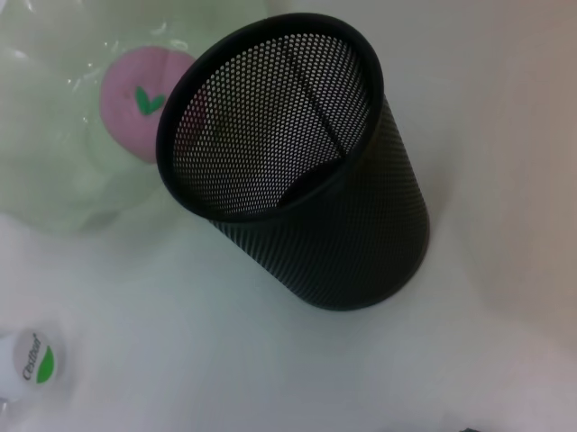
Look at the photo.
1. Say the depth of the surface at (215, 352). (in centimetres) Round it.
That's 27 centimetres.
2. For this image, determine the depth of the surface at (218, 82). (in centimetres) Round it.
Approximately 21 centimetres.
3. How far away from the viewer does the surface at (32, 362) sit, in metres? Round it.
0.27 metres or so.
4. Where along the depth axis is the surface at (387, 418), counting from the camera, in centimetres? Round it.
I'd estimate 22 centimetres.
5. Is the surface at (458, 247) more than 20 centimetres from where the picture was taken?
yes
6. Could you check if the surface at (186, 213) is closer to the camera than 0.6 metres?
yes
